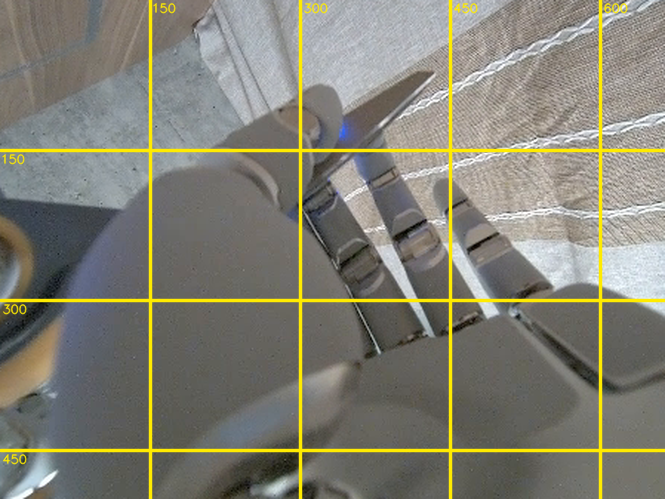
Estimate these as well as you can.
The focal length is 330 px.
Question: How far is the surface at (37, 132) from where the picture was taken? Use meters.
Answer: 0.676

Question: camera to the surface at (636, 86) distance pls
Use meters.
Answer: 0.312

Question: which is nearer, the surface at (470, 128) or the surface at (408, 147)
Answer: surface at (470, 128)

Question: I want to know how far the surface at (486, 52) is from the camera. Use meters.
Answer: 0.405

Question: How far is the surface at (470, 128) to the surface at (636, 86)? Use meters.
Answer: 0.202

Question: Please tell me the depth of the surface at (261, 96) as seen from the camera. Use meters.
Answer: 0.774

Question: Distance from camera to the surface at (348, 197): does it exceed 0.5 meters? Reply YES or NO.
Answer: YES

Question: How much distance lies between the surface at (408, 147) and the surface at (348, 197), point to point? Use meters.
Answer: 0.245

